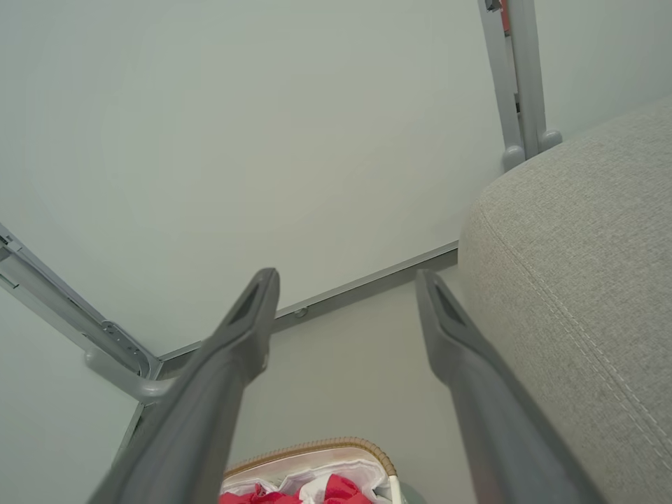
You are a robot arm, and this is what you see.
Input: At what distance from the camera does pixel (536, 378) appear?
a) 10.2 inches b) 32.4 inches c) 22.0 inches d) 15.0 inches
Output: a
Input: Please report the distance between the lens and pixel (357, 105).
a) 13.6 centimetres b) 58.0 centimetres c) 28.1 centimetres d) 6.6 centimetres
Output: b
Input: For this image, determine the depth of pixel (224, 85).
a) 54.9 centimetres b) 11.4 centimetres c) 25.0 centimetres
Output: a
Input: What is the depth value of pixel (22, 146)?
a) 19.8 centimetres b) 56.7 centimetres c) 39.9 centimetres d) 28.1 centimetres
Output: b
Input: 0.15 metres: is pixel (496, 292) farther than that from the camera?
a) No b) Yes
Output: b
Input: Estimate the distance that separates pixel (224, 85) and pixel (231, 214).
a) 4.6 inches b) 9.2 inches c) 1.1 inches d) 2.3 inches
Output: b
